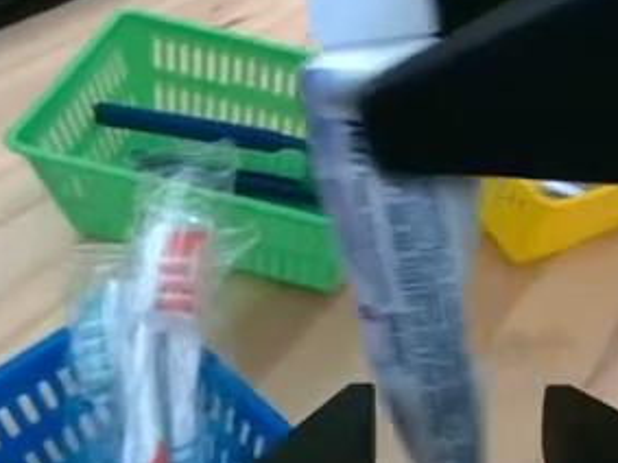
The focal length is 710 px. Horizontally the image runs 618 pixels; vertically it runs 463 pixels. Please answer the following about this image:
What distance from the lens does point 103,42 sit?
0.354m

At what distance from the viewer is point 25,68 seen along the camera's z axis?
43.0 centimetres

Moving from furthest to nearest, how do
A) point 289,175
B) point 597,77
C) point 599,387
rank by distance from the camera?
point 289,175 → point 599,387 → point 597,77

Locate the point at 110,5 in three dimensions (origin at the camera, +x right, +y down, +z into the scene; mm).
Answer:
(-124, -142, 482)

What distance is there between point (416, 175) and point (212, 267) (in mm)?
137

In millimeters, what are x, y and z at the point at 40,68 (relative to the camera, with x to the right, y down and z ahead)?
(-149, -90, 431)

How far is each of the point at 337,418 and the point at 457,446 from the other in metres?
0.025

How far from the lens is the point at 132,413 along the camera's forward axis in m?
0.204

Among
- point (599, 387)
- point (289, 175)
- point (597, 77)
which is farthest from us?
point (289, 175)

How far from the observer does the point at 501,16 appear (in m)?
0.086

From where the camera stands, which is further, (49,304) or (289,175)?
(289,175)

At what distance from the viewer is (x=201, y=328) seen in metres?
0.219

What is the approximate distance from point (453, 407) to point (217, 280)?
0.433 feet

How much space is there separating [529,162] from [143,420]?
151mm

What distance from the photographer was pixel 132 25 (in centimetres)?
36.8

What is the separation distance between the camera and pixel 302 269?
0.314 meters

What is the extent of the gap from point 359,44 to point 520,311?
26.0cm

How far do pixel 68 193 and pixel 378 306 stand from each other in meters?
0.242

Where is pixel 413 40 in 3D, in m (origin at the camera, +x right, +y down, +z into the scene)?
(0.014, -0.025, 0.094)

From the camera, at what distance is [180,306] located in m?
0.213

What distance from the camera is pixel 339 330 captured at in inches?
12.34

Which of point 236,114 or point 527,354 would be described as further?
point 236,114

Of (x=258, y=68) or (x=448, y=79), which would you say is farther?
(x=258, y=68)
